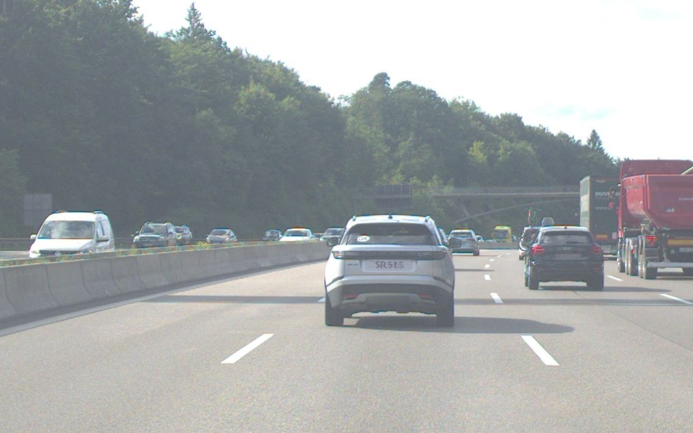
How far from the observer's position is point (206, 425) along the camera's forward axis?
50.8 feet

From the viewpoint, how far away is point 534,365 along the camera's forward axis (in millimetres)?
22103

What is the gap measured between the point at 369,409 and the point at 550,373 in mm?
4548

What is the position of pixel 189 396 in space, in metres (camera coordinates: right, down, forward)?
(-1.36, 1.55, 17.94)

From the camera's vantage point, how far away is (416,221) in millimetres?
28725

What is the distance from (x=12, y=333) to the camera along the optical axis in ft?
90.1

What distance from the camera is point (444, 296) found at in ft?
93.5

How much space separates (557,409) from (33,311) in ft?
53.8

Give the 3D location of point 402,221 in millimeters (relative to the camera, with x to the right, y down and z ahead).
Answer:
(781, 74, 28687)

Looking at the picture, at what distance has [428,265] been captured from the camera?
2836 cm

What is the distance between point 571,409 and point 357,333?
37.5ft

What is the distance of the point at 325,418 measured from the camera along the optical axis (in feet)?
52.8

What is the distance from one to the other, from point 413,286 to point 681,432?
1330 centimetres

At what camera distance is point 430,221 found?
94.6ft

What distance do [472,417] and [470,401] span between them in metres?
1.29

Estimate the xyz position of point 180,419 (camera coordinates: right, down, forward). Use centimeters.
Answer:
(-128, 156, 1600)

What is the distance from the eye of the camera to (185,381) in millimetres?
19768
